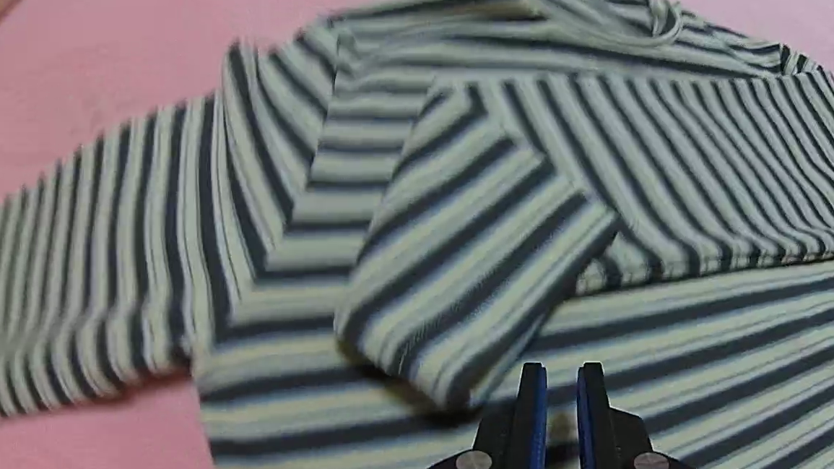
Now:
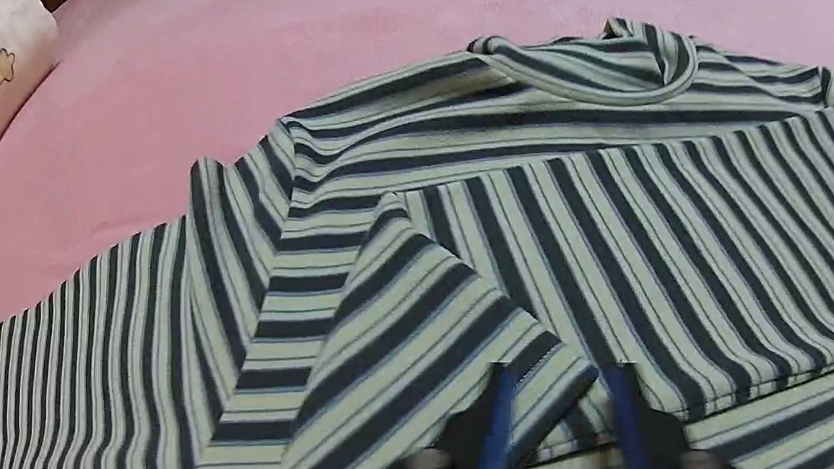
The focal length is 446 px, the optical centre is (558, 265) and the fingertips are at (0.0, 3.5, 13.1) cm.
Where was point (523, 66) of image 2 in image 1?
[546, 2]
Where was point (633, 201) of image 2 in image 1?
[633, 117]
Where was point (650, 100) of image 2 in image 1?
[643, 46]
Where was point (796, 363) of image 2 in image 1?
[764, 249]
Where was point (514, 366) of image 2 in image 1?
[556, 214]
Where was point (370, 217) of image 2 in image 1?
[419, 99]
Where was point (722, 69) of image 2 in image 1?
[701, 33]
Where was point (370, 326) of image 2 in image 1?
[430, 181]
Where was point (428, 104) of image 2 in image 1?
[459, 19]
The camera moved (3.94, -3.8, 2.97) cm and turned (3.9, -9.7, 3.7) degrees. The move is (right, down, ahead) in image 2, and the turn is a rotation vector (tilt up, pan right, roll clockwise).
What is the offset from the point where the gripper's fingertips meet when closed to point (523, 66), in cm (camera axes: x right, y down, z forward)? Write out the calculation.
Match in image 1: (546, 2)
Lens distortion: large, but it has little effect on this depth
Corrected for the turn = (546, 2) rotated by (-3.9, 9.7, -3.7) degrees = (605, 39)
Parallax in x = 605 - 523 = 82 px
Pixels from centre = 605 - 558 = 47 px
Depth = (focal length · move right - pixels from centre · move ahead) / parallax = (446 · 3.94 - 47 · 2.97) / 82 = (1757.24 - 139.59) / 82 = 1617.65 / 82 = 19.7 cm
Right of the camera ≈ -1.7 cm
Down from the camera ≈ -9.5 cm
Offset = (right, down, depth) - fingertips = (-1.7, -9.5, 19.7) - (0.0, 3.5, 13.1) = (-1.7, -13.0, 6.6) cm
Would the fingertips close on that exact spot? no
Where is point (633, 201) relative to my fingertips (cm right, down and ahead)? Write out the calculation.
Match in image 1: (633, 117)
Lens distortion: small
Corrected for the turn = (633, 117) rotated by (-3.9, 9.7, -3.7) degrees = (702, 138)
Parallax in x = 702 - 633 = 69 px
Pixels from centre = 702 - 558 = 144 px
Depth = (focal length · move right - pixels from centre · move ahead) / parallax = (446 · 3.94 - 144 · 2.97) / 69 = (1757.24 - 427.68) / 69 = 1329.56 / 69 = 19.3 cm
Right of the camera = (x - centre x) · depth / focal length = (633 - 558) · 19.3 / 446 = 3.2 cm
Down from the camera = (y - centre y) · depth / focal length = (201 - 265) · 19.3 / 446 = -2.8 cm
Offset = (right, down, depth) - fingertips = (3.2, -2.8, 19.3) - (0.0, 3.5, 13.1) = (3.2, -6.3, 6.2) cm
Would the fingertips close on that exact spot? no
